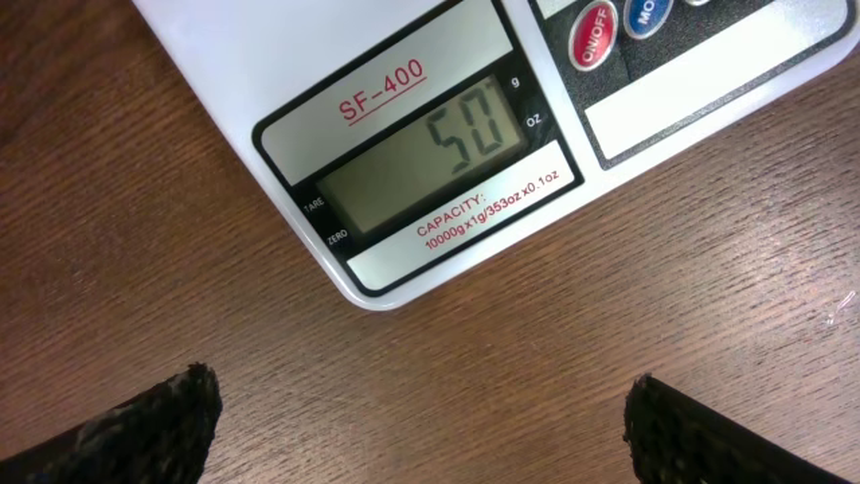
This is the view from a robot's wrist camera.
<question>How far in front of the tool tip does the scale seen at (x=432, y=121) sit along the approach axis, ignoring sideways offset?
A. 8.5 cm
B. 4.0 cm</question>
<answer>B. 4.0 cm</answer>
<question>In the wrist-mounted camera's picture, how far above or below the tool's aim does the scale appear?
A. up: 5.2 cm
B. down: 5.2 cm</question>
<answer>A. up: 5.2 cm</answer>
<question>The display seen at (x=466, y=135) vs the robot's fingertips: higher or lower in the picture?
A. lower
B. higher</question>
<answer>B. higher</answer>
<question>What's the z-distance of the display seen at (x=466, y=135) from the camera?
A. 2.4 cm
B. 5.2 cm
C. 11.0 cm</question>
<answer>C. 11.0 cm</answer>
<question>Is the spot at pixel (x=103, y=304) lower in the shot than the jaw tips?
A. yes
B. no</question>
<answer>B. no</answer>
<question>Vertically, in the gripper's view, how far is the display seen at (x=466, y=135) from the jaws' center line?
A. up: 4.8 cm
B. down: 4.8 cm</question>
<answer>A. up: 4.8 cm</answer>
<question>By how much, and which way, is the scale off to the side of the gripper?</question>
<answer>Right: 0.1 cm.</answer>
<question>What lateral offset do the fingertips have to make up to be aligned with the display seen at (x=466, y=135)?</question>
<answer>Right: 1.0 cm.</answer>
